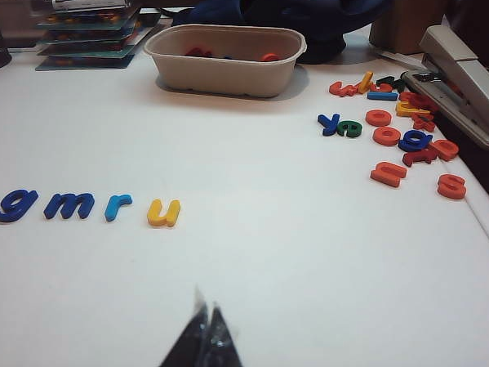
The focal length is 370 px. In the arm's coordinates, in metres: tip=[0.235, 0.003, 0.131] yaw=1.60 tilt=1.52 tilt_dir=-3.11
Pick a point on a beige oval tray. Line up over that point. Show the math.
Beige oval tray: at (223, 65)
Where the gripper would land: below the image
Gap right in the image ≈ -0.021 m
Gap up in the image ≈ 0.338 m
Image right, in the arm's axes = (cos(yaw), sin(yaw)) = (cos(1.60), sin(1.60)) = (-0.029, 1.000)
Image up, in the arm's axes = (-sin(yaw), cos(yaw)) = (-1.000, -0.029)
Move = gap right × image right + gap up × image up = -0.021 × (-0.029, 1.000) + 0.338 × (-1.000, -0.029) = (-0.337, -0.031) m
New position = tip + move = (0.235, 0.003) + (-0.337, -0.031) = (-0.102, -0.028) m
Length of the move = √((-0.337)² + (-0.031)²) = 0.338 m
Lined up to begin with (within 0.02 m)? 0.338 ≥ 0.02, so no
